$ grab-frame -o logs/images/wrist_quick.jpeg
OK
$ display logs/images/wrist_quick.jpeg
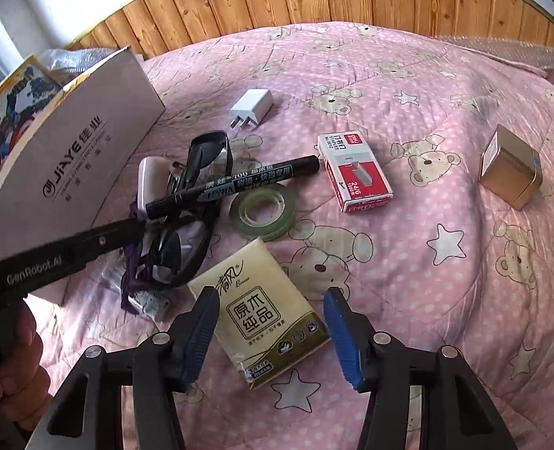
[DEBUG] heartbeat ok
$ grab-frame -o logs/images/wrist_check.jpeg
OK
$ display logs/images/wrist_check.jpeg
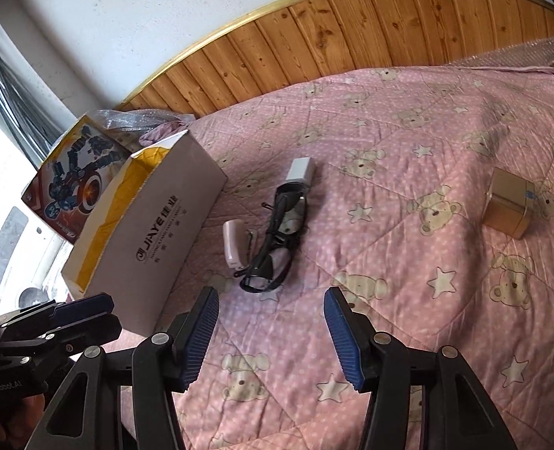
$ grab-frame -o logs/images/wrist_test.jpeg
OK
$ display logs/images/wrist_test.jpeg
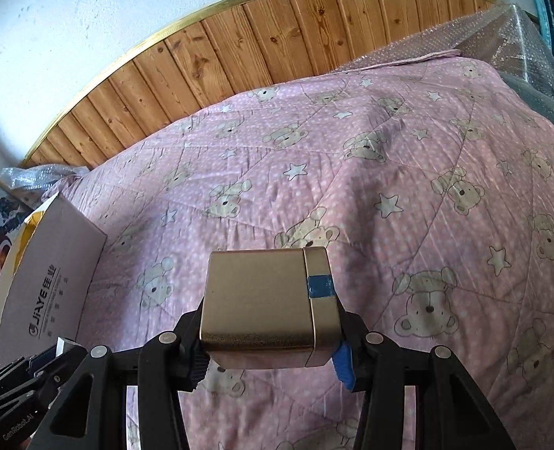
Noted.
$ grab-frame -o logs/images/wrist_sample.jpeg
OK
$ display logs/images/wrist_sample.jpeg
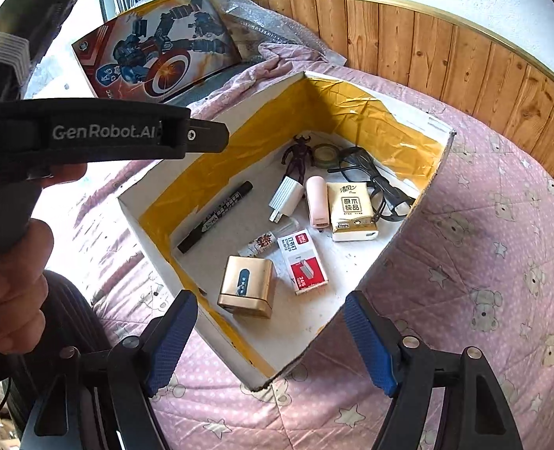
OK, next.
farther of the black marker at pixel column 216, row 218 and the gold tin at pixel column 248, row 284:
black marker
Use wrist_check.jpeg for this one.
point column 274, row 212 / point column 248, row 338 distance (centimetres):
14.9
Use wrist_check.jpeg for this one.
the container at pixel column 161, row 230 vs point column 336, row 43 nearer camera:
container at pixel column 161, row 230
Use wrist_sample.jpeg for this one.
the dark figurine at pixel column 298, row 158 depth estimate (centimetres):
34.7
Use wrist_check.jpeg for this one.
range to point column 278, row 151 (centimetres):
40.5
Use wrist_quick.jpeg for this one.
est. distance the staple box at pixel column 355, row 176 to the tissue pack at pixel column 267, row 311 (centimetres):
10.7
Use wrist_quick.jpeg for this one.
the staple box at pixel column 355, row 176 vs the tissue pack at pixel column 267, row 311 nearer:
tissue pack
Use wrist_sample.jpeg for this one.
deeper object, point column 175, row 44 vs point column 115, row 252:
point column 175, row 44
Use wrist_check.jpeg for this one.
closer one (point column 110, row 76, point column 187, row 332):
point column 187, row 332
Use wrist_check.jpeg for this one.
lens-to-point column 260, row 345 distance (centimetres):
22.4
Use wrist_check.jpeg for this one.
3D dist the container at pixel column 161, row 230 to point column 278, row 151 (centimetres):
23.3
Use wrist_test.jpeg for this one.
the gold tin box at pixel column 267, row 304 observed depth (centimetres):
8.6
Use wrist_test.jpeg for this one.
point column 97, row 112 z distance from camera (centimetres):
46.9
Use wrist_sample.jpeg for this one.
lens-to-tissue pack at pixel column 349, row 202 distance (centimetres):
27.7
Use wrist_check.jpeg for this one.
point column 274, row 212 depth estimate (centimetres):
29.1
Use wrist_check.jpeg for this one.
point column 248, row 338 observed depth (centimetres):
23.4
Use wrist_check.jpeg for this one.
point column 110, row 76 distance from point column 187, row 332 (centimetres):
104.3
